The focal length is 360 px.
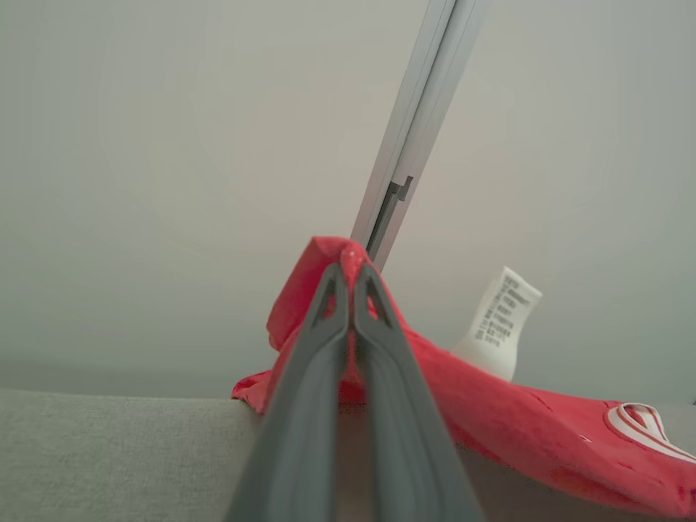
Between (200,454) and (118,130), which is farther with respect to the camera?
(118,130)

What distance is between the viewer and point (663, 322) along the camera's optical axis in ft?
2.226

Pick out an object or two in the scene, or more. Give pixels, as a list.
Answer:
- garment (535,428)

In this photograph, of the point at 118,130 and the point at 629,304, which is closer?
the point at 118,130

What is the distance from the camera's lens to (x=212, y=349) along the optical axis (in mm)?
514

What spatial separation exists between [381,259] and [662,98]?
46.7 centimetres

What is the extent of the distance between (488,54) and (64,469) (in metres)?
0.527

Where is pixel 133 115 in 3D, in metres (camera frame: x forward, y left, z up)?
(0.367, 0.225, 0.153)

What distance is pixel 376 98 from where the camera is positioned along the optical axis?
1.338 ft

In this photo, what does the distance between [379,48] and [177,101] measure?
22.7 cm

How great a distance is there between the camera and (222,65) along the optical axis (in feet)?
1.195

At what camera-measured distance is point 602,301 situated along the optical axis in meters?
0.625

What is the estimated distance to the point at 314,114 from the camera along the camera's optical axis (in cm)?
40.2

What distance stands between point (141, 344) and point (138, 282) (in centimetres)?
9.5

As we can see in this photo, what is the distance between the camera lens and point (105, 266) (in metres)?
0.431

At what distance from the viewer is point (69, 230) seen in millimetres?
405

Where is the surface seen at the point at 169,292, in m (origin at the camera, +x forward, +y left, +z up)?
(0.463, 0.230, -0.041)
